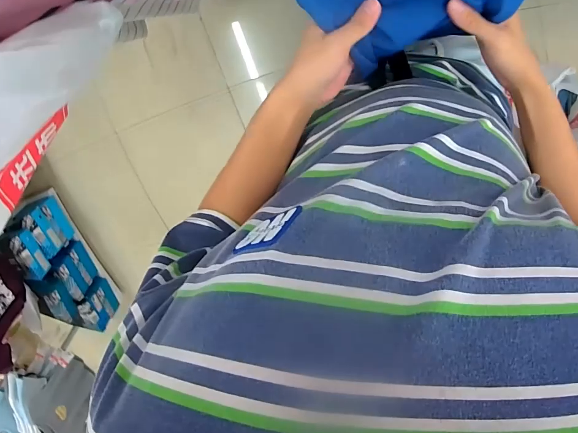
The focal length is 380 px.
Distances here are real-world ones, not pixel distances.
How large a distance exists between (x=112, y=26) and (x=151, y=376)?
0.435m

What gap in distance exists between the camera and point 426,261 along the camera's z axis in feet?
0.701

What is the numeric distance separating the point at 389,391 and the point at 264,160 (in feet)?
0.908

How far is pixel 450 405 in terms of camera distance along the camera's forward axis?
0.497 feet

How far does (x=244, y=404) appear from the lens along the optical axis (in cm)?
17.3

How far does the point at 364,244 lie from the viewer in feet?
0.752

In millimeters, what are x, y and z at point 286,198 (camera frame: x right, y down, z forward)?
(-2, -15, 315)

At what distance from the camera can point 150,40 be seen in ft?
4.374

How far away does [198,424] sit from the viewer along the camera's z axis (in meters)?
0.174

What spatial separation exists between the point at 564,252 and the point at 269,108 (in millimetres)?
297

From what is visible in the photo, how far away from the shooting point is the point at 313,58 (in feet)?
1.100

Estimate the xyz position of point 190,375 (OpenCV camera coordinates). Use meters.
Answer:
(-0.056, 0.090, 0.193)

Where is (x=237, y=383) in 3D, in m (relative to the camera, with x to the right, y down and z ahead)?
(-0.029, 0.087, 0.182)

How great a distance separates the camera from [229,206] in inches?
15.77

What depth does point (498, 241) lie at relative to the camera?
0.675 ft

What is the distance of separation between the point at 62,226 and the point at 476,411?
219.1cm

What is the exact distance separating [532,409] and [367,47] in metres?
0.350

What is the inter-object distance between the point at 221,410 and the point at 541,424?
159mm
